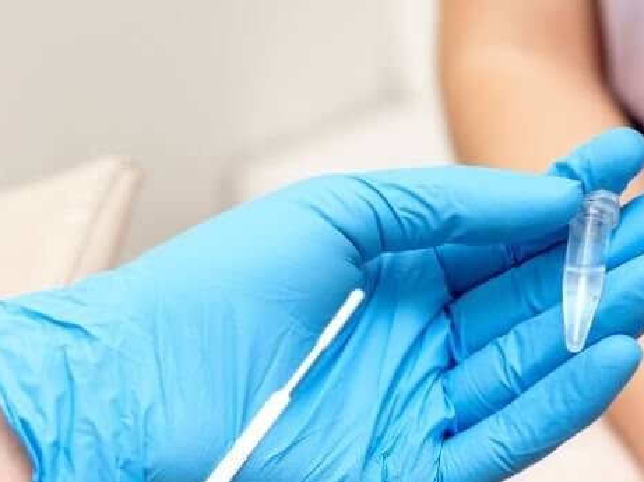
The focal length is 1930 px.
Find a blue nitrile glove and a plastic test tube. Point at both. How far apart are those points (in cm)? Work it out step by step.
Blue nitrile glove: pixel (386, 375), depth: about 49.4 cm
Plastic test tube: pixel (586, 263), depth: about 46.7 cm
Offset across the image: about 5.4 cm
Depth offset = 49.4 - 46.7 = 2.7 cm
Total distance = sqrt(offset across the image^2 + depth offset^2) = sqrt(5.4^2 + 2.7^2) = 6.0 cm
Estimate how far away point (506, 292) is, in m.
0.504
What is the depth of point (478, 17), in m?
0.652
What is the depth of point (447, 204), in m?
0.475
